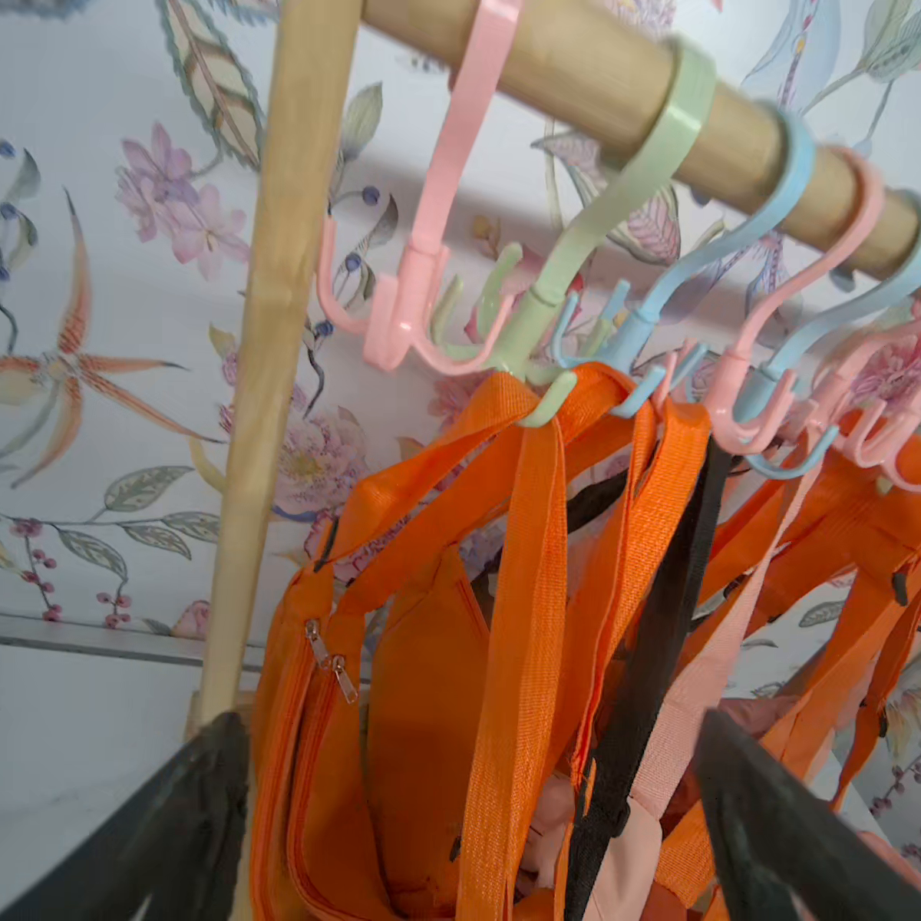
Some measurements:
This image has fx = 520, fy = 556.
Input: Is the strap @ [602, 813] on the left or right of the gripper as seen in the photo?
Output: For the strap @ [602, 813], it's right.
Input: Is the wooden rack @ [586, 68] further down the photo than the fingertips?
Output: No.
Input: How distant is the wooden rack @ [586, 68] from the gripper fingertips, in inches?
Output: Close to 6 inches.
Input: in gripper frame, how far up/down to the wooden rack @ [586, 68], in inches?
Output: Move the gripper 4 inches up.
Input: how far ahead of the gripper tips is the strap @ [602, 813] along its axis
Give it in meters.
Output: 0.10 meters along the approach axis.
